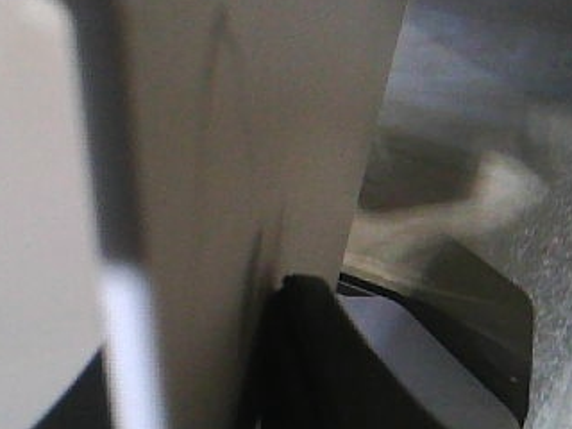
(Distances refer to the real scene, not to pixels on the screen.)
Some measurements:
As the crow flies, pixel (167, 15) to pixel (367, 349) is 2 inches.
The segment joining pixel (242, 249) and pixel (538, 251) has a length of 26 inches.
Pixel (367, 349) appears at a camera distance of 4 inches.
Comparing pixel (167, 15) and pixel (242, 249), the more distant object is pixel (242, 249).
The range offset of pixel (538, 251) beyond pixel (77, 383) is 25 inches.
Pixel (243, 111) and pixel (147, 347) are 1 inch apart.
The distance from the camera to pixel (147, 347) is 3 inches.
